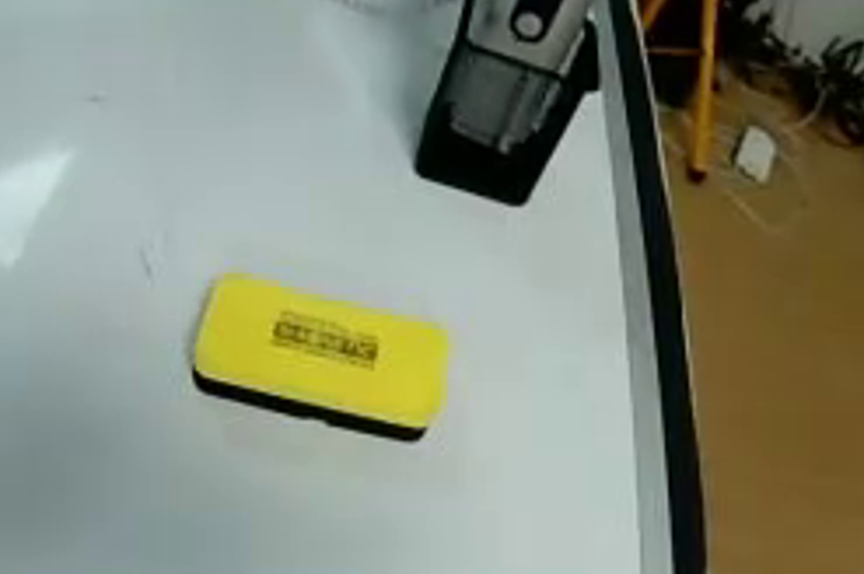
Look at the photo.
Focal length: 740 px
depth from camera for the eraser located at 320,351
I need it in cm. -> 30.9 centimeters
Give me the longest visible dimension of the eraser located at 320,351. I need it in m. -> 0.111 meters
